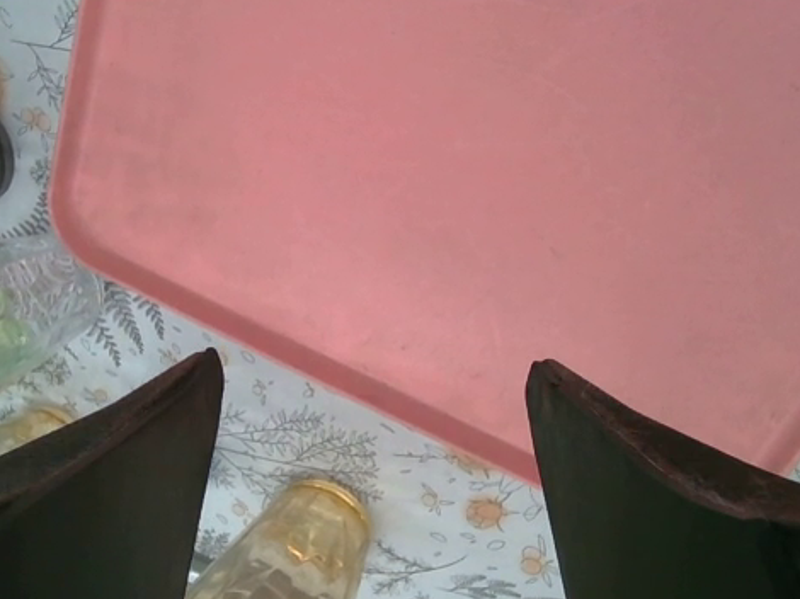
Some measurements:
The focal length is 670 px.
How deep is the salmon-pink tray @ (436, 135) relative to the fingertips, in the gripper's pointing direction, in cm? Digits only. 16.1
how far left or right do the fingers have to go to be in line with the salmon-pink tray
Answer in cm. Digits only. Count right as positive. +2.5
